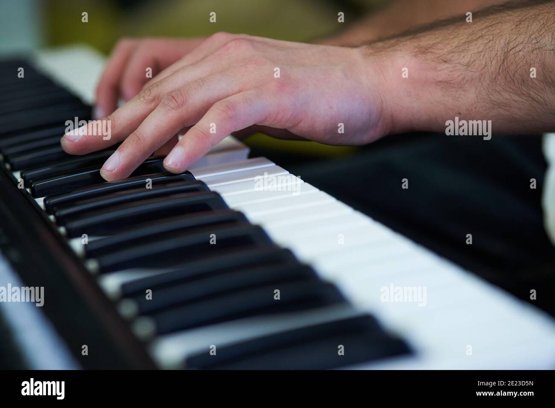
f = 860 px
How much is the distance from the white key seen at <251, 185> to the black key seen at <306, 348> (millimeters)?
132 mm.
